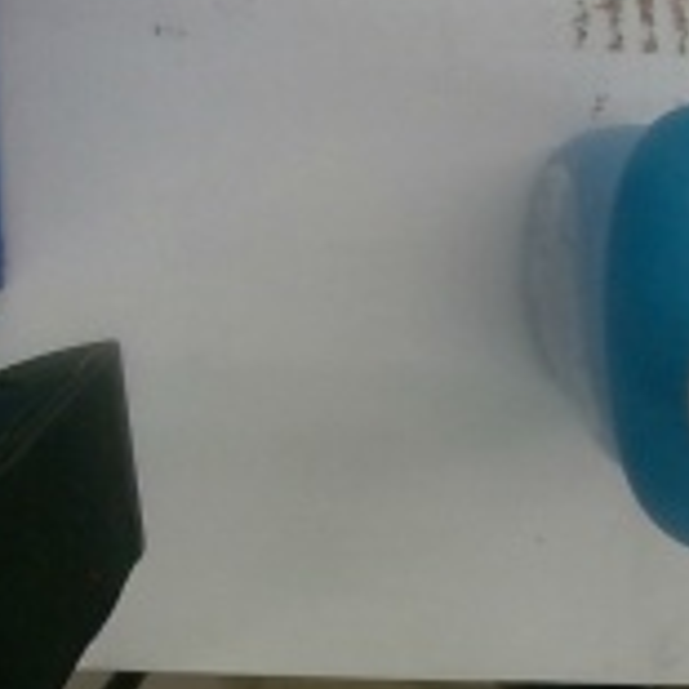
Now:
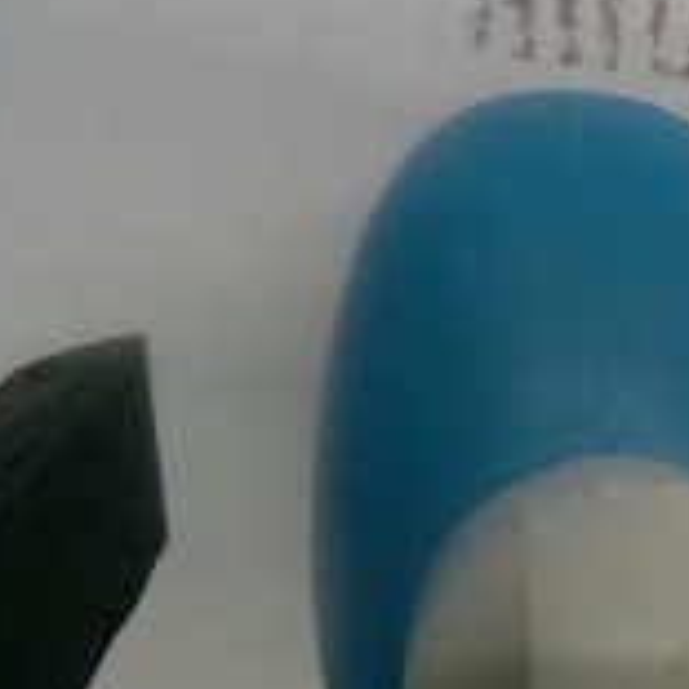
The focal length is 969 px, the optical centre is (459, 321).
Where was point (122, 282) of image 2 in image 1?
[317, 242]
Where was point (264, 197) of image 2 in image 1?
[422, 170]
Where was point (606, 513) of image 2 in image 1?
out of view
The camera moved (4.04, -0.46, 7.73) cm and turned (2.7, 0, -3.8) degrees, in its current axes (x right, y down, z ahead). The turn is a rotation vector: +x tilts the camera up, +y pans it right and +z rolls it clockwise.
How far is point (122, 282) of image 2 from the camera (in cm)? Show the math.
In image 1: (317, 242)
Lens distortion: small
Without the rotation = (317, 242) rotated by (-2.7, 0, 3.8) degrees = (321, 279)
Parallax in x = 321 − 122 = 199 px
Pixels from centre = 321 − 459 = -138 px
Depth = (focal length × move right − pixels from centre × move ahead) ÷ parallax = (969 × 4.04 − (-138) × 7.73) ÷ 199 = (3914.76 − (-1066.74)) ÷ 199 = 4981.5 ÷ 199 = 25.0 cm
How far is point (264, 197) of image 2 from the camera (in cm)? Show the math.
In image 1: (422, 170)
Lens distortion: small
Without the rotation = (422, 170) rotated by (-2.7, 0, 3.8) degrees = (431, 214)
Parallax in x = 431 − 264 = 167 px
Pixels from centre = 431 − 459 = -28 px
Depth = (focal length × move right − pixels from centre × move ahead) ÷ parallax = (969 × 4.04 − (-28) × 7.73) ÷ 167 = (3914.76 − (-216.44)) ÷ 167 = 4131.2 ÷ 167 = 24.7 cm
